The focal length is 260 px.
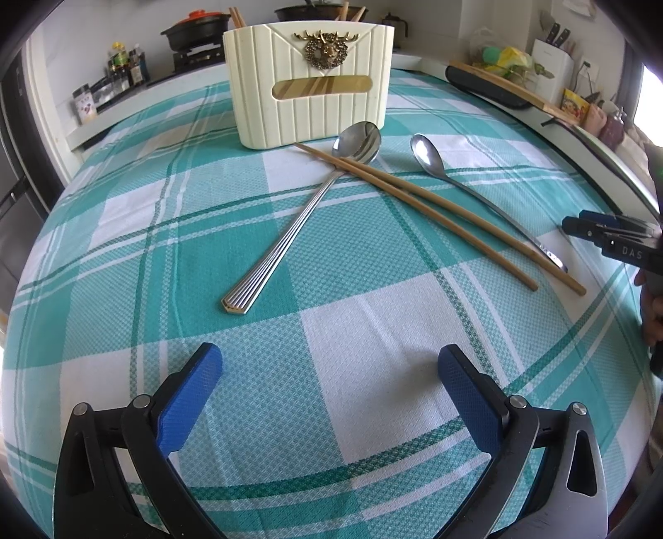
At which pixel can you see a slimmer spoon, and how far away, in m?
(464, 187), 0.190 m

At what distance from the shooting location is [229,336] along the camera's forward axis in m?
0.12

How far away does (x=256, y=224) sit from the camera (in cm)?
16.1

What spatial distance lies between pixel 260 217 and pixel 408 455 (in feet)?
0.53

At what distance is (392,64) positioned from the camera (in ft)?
1.71

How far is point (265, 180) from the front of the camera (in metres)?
0.19

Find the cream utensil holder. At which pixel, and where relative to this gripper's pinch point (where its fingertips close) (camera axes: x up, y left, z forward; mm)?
[308,83], offset (203, 18, 49)

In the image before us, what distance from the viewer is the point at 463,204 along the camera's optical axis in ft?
0.58

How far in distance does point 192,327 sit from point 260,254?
0.06 m

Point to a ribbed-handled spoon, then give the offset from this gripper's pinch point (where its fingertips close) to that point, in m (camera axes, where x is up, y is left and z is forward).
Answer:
(298,224), offset (0.066, 0.019, 0.029)

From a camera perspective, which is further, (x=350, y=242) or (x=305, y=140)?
(x=305, y=140)

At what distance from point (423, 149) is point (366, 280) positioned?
138mm

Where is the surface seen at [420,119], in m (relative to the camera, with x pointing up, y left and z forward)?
(0.209, -0.124, 0.285)

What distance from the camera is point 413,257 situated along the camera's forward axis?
144 mm

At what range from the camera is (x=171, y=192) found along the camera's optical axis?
0.19 metres

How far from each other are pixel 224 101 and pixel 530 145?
1.760 ft

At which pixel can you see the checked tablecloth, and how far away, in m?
(373,332), 0.118 m

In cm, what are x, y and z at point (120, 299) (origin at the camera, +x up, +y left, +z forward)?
(-1.6, 13.5, 12.5)

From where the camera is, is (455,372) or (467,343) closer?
(455,372)

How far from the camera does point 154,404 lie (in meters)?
0.06
